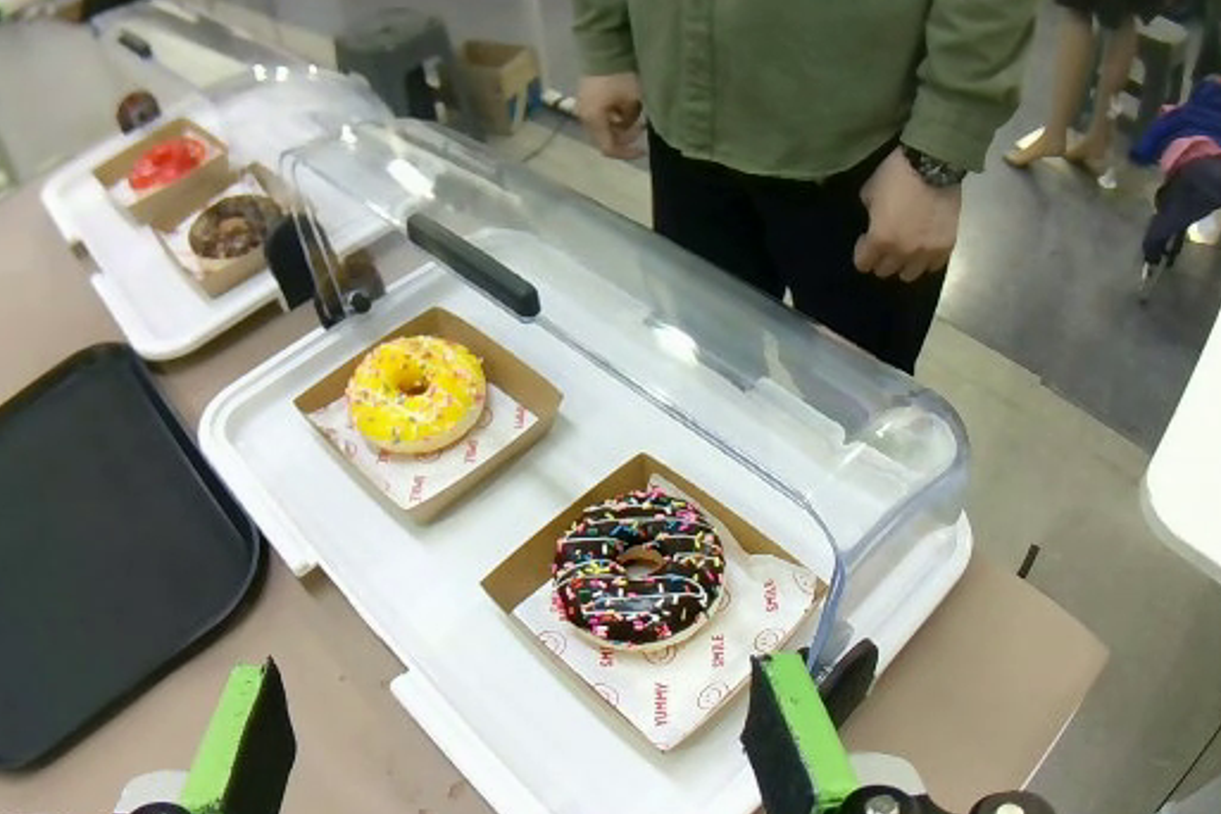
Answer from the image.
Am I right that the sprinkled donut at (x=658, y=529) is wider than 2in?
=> yes
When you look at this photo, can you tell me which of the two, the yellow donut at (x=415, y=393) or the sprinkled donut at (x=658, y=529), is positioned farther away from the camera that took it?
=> yellow donut
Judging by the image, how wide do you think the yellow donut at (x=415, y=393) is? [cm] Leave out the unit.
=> 9.4
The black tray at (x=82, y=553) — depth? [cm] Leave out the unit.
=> 54.8
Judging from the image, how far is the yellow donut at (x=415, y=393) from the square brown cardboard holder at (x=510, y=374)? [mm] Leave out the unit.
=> 66
